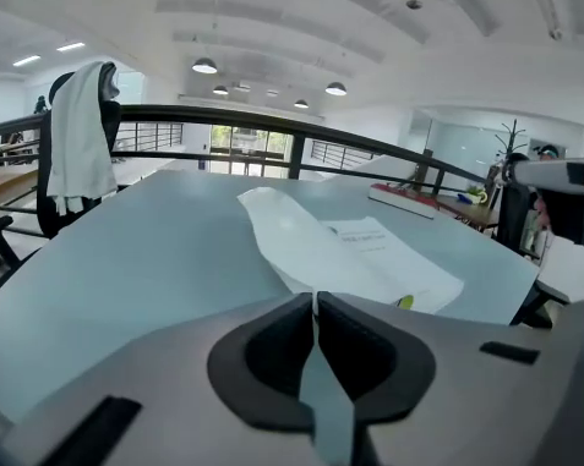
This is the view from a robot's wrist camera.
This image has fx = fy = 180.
How far into the scene is the dark curved railing seen at (292, 126), counting from the camera? A rough figure will do. Tell me briefly. Estimated at 824 millimeters.
In the actual world, the dark curved railing seen at (292, 126) is how far from the spot at pixel (425, 212)? A rough figure will do. Tell me briefly. Approximately 724 millimeters.
Answer this for the image: the spot at pixel (369, 98) closer to the camera than the spot at pixel (425, 212)? no
Estimate how far from the lens the spot at pixel (375, 98) is. A rough figure will do. Tell me briefly. It's about 3847 millimeters away.
What's the camera's distance to the spot at pixel (431, 250)? A rough figure will do. Tell me briefly. Roughly 366 millimeters from the viewpoint.
What's the camera's distance to the spot at pixel (320, 73)? A rough figure will do. Tell me briefly. Estimated at 4380 millimeters.
From where this photo was taken, how far away is the spot at pixel (343, 206)? A rough figure will do. Tell me briefly. Looks like 569 millimeters.
